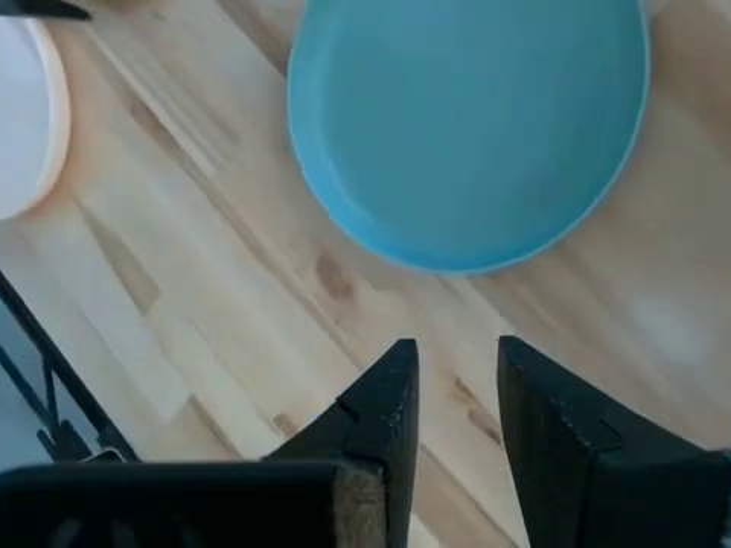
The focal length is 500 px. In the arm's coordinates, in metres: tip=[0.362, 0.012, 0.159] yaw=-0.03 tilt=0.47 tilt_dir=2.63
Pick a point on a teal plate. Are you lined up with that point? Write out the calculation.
Teal plate: at (471, 124)
Where the gripper would land: (563, 268)
Offset right in the image ≈ -0.050 m
Offset up in the image ≈ 0.076 m
Image right, in the arm's axes = (cos(yaw), sin(yaw)) = (cos(-0.03), sin(-0.03)) = (1.000, -0.030)
Image up, in the arm's axes = (-sin(yaw), cos(yaw)) = (0.030, 1.000)
Move = offset right × image right + offset up × image up = -0.050 × (1.000, -0.030) + 0.076 × (0.030, 1.000) = (-0.048, 0.077) m
Target = tip + move = (0.362, 0.012) + (-0.048, 0.077) = (0.314, 0.089) m
Length of the move = √((-0.048)² + 0.077²) = 0.091 m
Lined up (within 0.02 m)? 0.091 ≥ 0.02, so no
